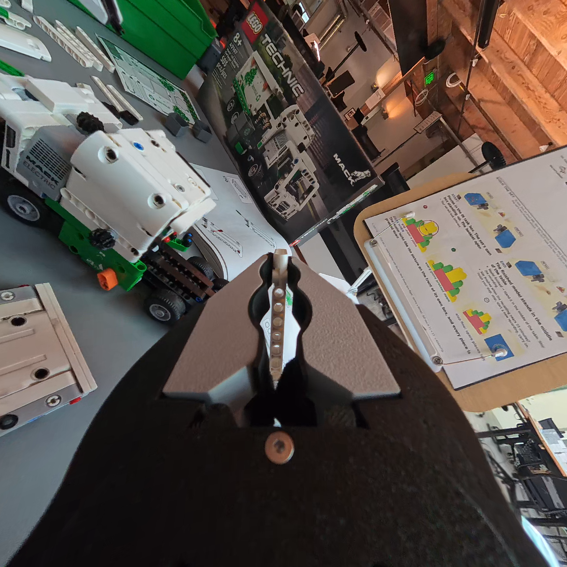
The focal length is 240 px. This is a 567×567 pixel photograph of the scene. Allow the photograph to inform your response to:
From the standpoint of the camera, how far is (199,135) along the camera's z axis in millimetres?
395

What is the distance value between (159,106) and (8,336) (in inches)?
14.93

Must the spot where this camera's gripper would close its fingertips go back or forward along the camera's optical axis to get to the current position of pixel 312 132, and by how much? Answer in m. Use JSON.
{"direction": "forward", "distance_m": 0.221}

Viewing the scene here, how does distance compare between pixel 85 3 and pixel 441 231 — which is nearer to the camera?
pixel 85 3

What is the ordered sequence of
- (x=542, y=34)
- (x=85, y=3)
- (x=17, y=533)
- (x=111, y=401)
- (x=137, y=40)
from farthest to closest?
(x=542, y=34) > (x=137, y=40) > (x=85, y=3) > (x=17, y=533) > (x=111, y=401)

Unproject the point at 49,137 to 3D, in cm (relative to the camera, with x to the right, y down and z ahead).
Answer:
(-13.2, -8.2, 13.4)

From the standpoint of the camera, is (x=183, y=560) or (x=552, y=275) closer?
(x=183, y=560)

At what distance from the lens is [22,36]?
0.229 meters

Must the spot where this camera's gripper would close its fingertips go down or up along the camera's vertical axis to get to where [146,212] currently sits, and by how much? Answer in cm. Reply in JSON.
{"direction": "up", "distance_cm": 2.7}

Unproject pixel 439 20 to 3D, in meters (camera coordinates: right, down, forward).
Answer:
(3.096, -5.217, 4.719)

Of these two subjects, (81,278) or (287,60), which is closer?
(81,278)

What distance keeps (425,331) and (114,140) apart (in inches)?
15.05

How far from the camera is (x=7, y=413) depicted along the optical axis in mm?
115

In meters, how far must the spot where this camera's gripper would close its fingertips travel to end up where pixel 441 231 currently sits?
0.354

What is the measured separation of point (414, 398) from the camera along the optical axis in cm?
6.2

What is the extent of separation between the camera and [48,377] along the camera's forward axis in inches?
5.09

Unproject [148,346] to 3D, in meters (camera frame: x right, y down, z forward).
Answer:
(-0.108, 0.050, 0.189)

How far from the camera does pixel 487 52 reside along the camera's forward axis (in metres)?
4.154

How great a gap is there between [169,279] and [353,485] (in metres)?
0.198

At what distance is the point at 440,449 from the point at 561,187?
1.844ft

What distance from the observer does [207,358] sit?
0.241ft

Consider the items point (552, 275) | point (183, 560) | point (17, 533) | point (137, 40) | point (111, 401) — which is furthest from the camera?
point (137, 40)

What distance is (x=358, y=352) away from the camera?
75mm

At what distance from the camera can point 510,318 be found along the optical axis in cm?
33.3

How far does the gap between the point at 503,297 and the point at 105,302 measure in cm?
48.0

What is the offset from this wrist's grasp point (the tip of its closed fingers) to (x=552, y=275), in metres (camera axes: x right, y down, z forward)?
(0.387, 0.003, 0.189)

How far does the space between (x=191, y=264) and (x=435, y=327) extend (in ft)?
1.110
